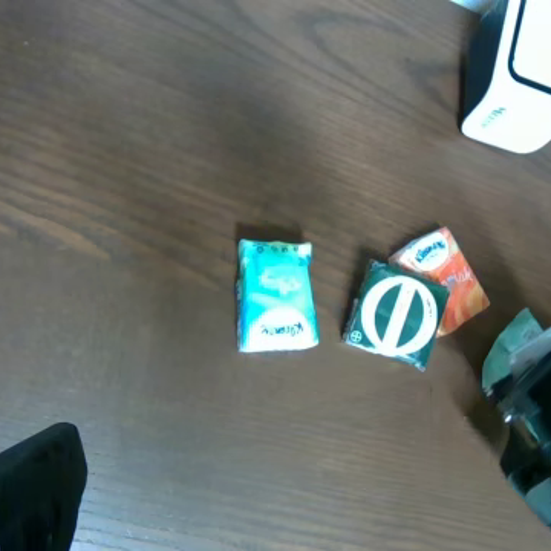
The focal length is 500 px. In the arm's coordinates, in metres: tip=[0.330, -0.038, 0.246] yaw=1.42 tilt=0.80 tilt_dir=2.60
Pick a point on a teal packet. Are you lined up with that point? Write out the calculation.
Teal packet: pixel (277, 312)
Going straight down, the gripper lands at: (175, 423)
Error right in the picture ≈ 0.057 m
Error up in the picture ≈ 0.071 m
Picture right, in the arm's axes = (cos(yaw), sin(yaw)) = (cos(1.42), sin(1.42)) = (0.150, 0.989)
Picture up, in the arm's axes = (-sin(yaw), cos(yaw)) = (-0.989, 0.150)
Move = error right * picture right + error up * picture up = 0.057 * (0.150, 0.989) + 0.071 * (-0.989, 0.150) = (-0.062, 0.067) m
Goal = tip + move = (0.330, -0.038) + (-0.062, 0.067) = (0.268, 0.029) m
Length of the move = sqrt((-0.062)^2 + 0.067^2) = 0.091 m
Lined up (within 0.02 m)? 0.091 >= 0.02, so no
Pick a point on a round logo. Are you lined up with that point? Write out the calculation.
Round logo: pixel (414, 291)
Going straight down, the gripper lands at: (175, 423)
Error right in the picture ≈ 0.155 m
Error up in the picture ≈ 0.093 m
Picture right, in the arm's axes = (cos(yaw), sin(yaw)) = (cos(1.42), sin(1.42)) = (0.150, 0.989)
Picture up, in the arm's axes = (-sin(yaw), cos(yaw)) = (-0.989, 0.150)
Move = error right * picture right + error up * picture up = 0.155 * (0.150, 0.989) + 0.093 * (-0.989, 0.150) = (-0.069, 0.167) m
Goal = tip + move = (0.330, -0.038) + (-0.069, 0.167) = (0.261, 0.129) m
Length of the move = sqrt((-0.069)^2 + 0.167^2) = 0.181 m
Lined up (within 0.02 m)? 0.181 >= 0.02, so no
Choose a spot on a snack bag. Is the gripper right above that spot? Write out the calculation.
Snack bag: pixel (430, 254)
Going straight down, the gripper lands at: (175, 423)
Error right in the picture ≈ 0.180 m
Error up in the picture ≈ 0.127 m
Picture right, in the arm's axes = (cos(yaw), sin(yaw)) = (cos(1.42), sin(1.42)) = (0.150, 0.989)
Picture up, in the arm's axes = (-sin(yaw), cos(yaw)) = (-0.989, 0.150)
Move = error right * picture right + error up * picture up = 0.180 * (0.150, 0.989) + 0.127 * (-0.989, 0.150) = (-0.099, 0.197) m
Goal = tip + move = (0.330, -0.038) + (-0.099, 0.197) = (0.231, 0.159) m
Length of the move = sqrt((-0.099)^2 + 0.197^2) = 0.220 m
Lined up (within 0.02 m)? 0.220 >= 0.02, so no
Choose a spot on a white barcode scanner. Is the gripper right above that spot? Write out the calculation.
White barcode scanner: pixel (522, 74)
Going straight down, the gripper lands at: (175, 423)
Error right in the picture ≈ 0.250 m
Error up in the picture ≈ 0.283 m
Picture right, in the arm's axes = (cos(yaw), sin(yaw)) = (cos(1.42), sin(1.42)) = (0.150, 0.989)
Picture up, in the arm's axes = (-sin(yaw), cos(yaw)) = (-0.989, 0.150)
Move = error right * picture right + error up * picture up = 0.250 * (0.150, 0.989) + 0.283 * (-0.989, 0.150) = (-0.242, 0.290) m
Goal = tip + move = (0.330, -0.038) + (-0.242, 0.290) = (0.088, 0.252) m
Length of the move = sqrt((-0.242)^2 + 0.290^2) = 0.378 m
Lined up (within 0.02 m)? 0.378 >= 0.02, so no
